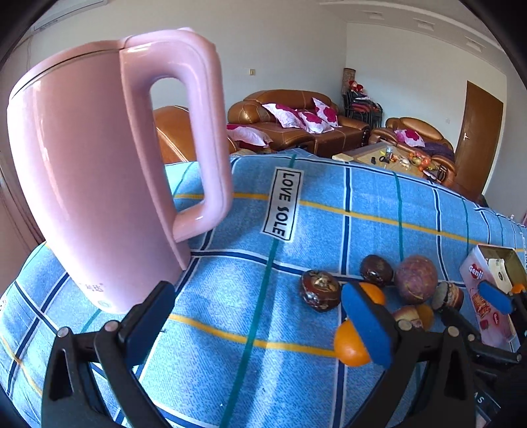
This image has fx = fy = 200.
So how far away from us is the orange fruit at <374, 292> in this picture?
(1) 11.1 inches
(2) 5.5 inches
(2) 5.5 inches

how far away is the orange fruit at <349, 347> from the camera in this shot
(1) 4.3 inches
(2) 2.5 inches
(1) 4.3 inches

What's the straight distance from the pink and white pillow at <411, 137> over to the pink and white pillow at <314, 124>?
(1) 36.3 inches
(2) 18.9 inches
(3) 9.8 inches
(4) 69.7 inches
(4) 69.7 inches

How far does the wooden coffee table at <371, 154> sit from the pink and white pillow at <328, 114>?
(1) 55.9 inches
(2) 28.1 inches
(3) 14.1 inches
(1) 55.9 inches

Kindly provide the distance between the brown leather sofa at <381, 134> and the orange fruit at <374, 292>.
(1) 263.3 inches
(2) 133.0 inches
(2) 133.0 inches

